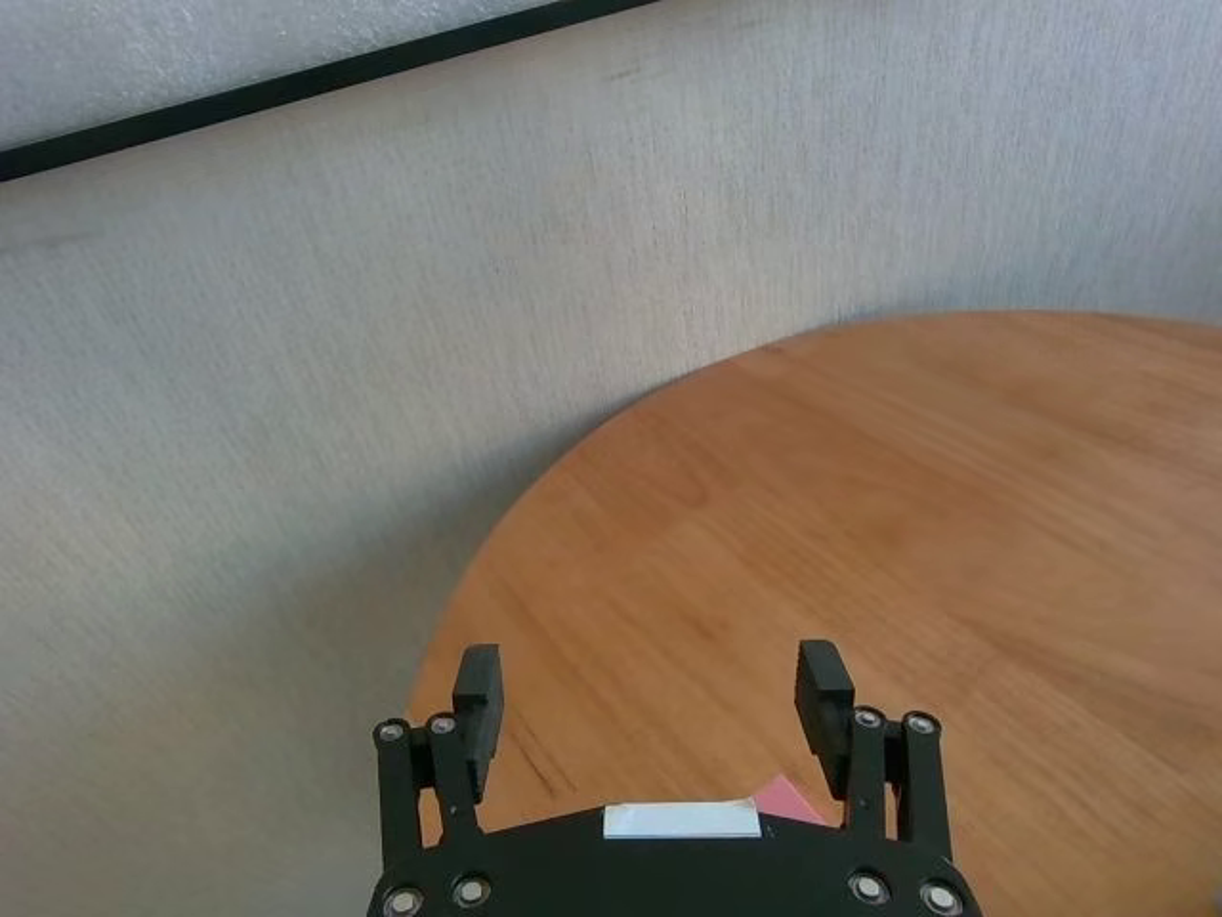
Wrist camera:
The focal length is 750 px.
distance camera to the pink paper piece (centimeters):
26.9
